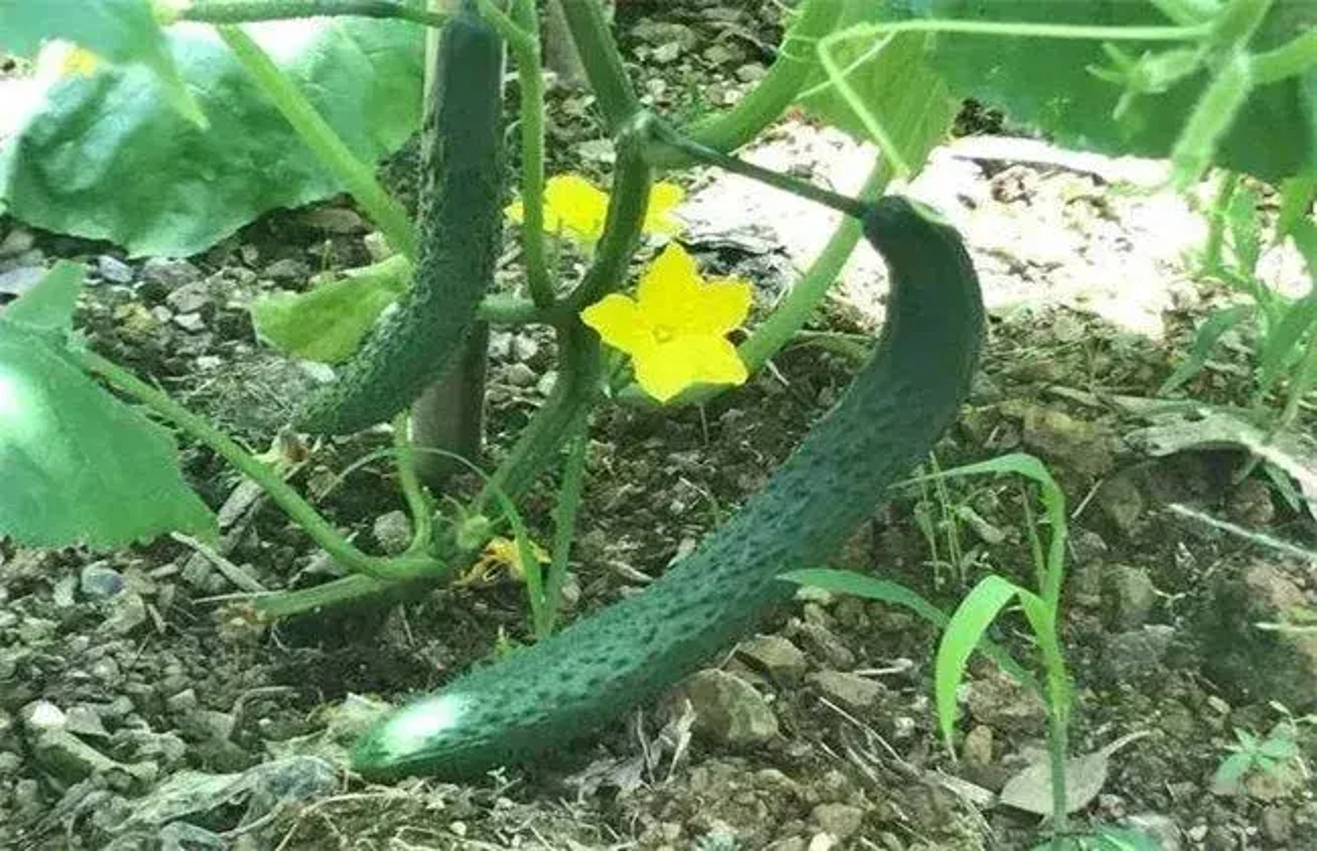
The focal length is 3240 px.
estimated depth of the small leaf at (906, 602): 946 millimeters
estimated depth of the yellow cucumber flower at (592, 209): 1087 millimeters
estimated depth of pixel (53, 606): 1082 millimeters
estimated depth of the small stone at (730, 710): 1028 millimeters
estimated depth of the dark green cucumber at (736, 550): 1008 millimeters
